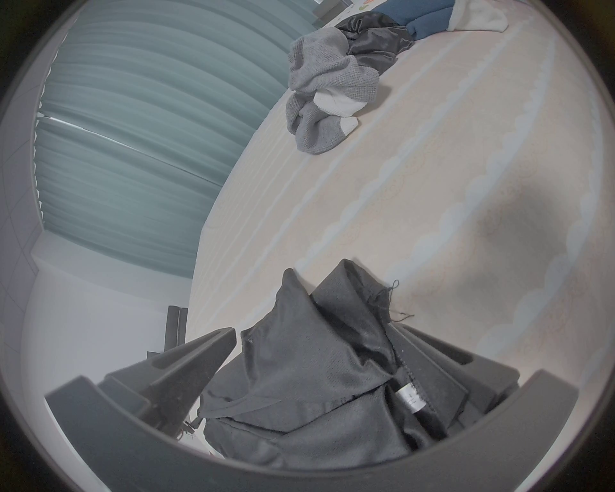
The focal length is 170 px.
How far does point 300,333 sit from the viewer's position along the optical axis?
6.10 inches

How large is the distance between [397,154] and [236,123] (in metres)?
1.400

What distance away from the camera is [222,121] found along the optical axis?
3.265ft

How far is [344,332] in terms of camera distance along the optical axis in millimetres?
123

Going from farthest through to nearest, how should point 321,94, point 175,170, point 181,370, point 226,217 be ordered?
point 175,170
point 226,217
point 321,94
point 181,370

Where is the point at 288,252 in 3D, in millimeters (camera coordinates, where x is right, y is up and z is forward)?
(-26, -9, 225)

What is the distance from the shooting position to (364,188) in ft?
0.523

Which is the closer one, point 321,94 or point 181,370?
point 181,370

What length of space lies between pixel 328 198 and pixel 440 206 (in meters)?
0.123

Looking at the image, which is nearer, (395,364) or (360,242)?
(395,364)

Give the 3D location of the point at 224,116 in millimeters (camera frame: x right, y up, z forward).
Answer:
(-630, 982, 974)

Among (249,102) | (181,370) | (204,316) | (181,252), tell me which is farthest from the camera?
(181,252)

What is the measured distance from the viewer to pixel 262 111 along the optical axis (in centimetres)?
103.9

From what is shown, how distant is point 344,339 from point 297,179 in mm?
240

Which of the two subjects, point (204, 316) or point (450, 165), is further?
point (204, 316)

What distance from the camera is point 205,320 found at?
49.3 cm

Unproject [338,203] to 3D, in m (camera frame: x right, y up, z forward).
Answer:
(0.035, 0.047, 0.181)

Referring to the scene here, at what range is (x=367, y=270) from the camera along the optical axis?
135 mm

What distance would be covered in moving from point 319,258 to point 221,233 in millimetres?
583

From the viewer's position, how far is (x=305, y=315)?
0.150m

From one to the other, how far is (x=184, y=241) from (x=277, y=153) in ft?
6.242

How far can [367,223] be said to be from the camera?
0.481 ft

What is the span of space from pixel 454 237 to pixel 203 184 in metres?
1.707
